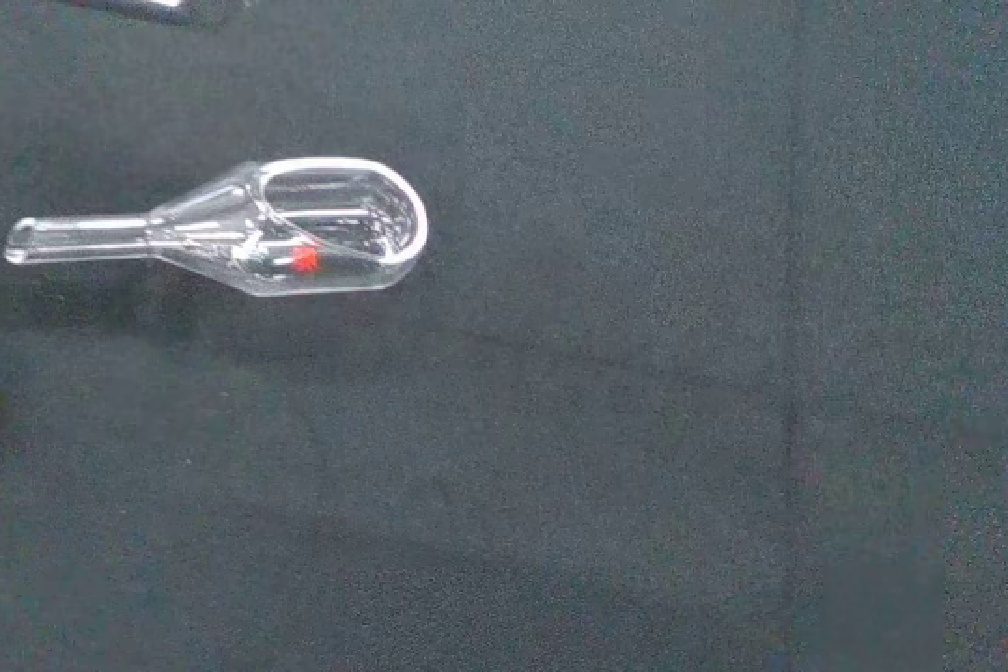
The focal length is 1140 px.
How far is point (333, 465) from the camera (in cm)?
28.9
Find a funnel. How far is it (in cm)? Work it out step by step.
Position in the image: (312, 223)
Edge pixels: (7, 244), (426, 218)
Apparent span = sqrt((426 - 7)**2 + (244 - 218)**2) = 420 px
Actual span ~ 10.8 cm
Distance = focal length * actual span / apparent span = 1140 * 10.8 / 420 = 29.3 cm
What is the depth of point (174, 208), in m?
0.296
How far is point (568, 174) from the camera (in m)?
0.346
